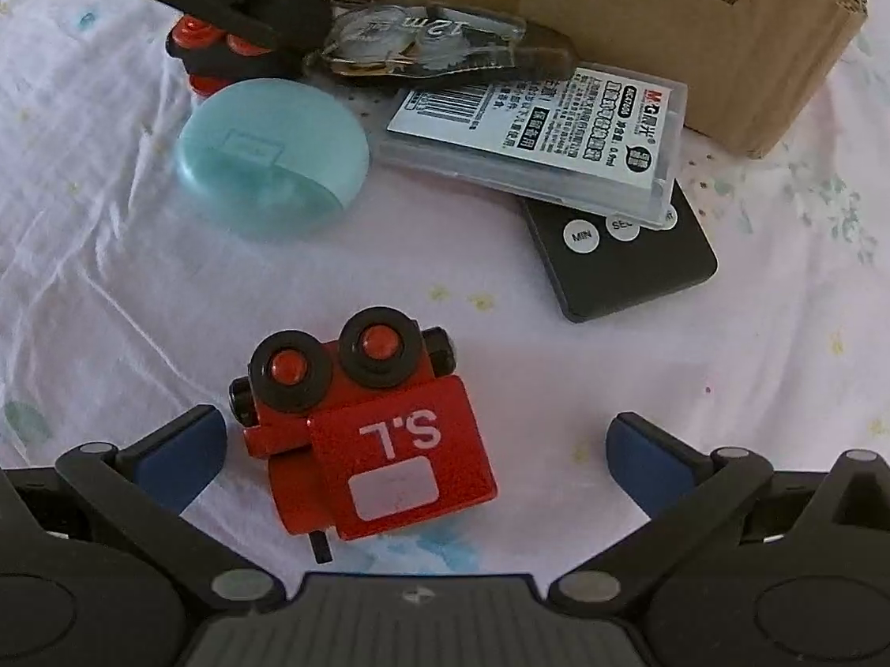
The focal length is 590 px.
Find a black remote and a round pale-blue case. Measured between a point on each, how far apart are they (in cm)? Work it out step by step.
Black remote: pixel (628, 259), depth ≈ 16.0 cm
Round pale-blue case: pixel (276, 168), depth ≈ 15.6 cm
Difference in the image plane ≈ 10.1 cm
Depth difference = 16.0 - 15.6 = 0.4 cm
Total distance = √(difference in the image plane² + depth difference²) = √(10.1² + 0.4²) = 10.1 cm
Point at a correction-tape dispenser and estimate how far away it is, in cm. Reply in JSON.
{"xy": [430, 42], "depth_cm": 17.5}
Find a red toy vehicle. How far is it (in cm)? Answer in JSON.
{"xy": [371, 432], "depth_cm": 12.2}
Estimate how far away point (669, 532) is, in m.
0.065
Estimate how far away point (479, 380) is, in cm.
15.6
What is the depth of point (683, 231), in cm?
16.3
